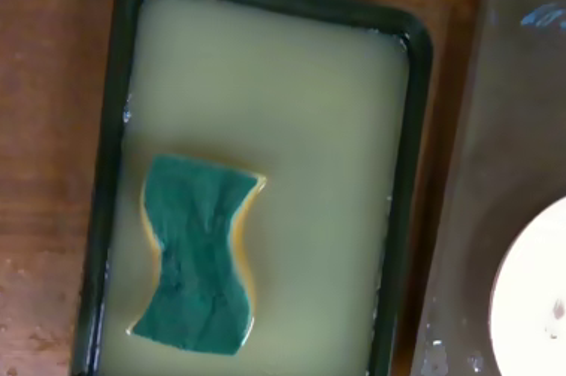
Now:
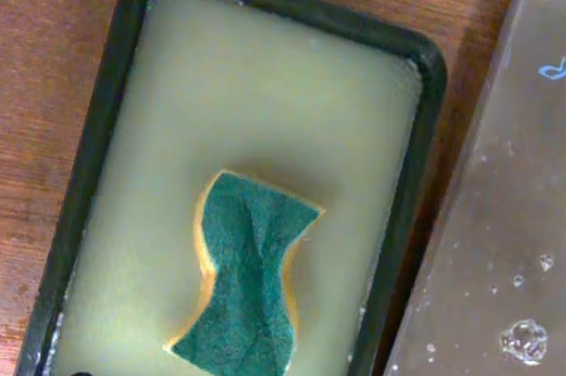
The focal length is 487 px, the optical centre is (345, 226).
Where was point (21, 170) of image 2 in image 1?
[43, 188]
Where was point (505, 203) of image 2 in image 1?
[501, 163]
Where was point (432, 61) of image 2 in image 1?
[417, 36]
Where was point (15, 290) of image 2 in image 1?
[54, 299]
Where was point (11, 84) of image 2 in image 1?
[21, 107]
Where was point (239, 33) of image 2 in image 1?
[230, 31]
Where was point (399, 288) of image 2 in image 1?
[410, 255]
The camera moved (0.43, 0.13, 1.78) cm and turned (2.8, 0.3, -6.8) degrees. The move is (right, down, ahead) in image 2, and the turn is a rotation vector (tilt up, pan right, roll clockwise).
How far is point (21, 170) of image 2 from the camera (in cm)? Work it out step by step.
Match in image 1: (43, 188)
Lens distortion: small
With the camera's turn undone = (43, 188) rotated by (-2.8, -0.3, 6.8) degrees = (46, 176)
Disparity in x = 46 − 21 = 25 px
Pixels from centre = 46 − 345 = -299 px
Depth = (focal length × move right − pixels from centre × move ahead) / disparity = (487 × 0.43 − (-299) × 1.78) / 25 = (209.41 − (-532.22)) / 25 = 741.63 / 25 = 29.7 cm
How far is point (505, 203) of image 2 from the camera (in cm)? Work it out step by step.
Match in image 1: (501, 163)
Lens distortion: small
With the camera's turn undone = (501, 163) rotated by (-2.8, -0.3, 6.8) degrees = (502, 206)
Disparity in x = 502 − 505 = -3 px, too small to triangulate
Estimated depth ≈ 34.8 cm
